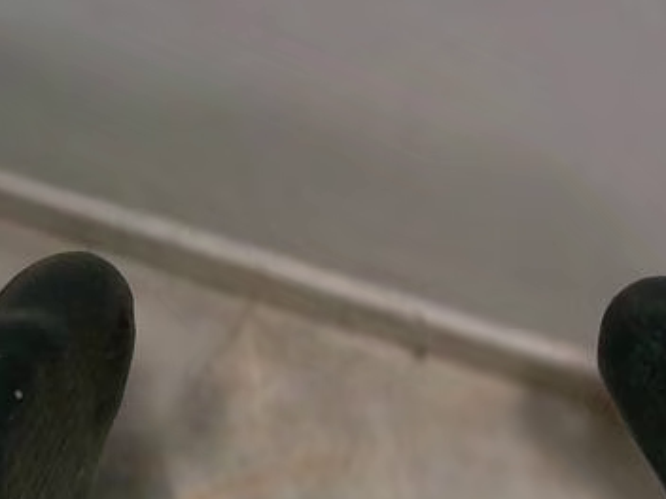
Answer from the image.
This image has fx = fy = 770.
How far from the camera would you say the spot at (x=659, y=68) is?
Estimated at 13.1 in.

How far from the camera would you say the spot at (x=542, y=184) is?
Estimated at 17.2 in.

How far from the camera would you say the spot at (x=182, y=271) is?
Estimated at 29.8 in.

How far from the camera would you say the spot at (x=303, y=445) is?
Estimated at 27.6 in.

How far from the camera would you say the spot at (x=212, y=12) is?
Estimated at 15.8 in.

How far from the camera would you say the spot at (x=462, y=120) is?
Estimated at 16.1 in.

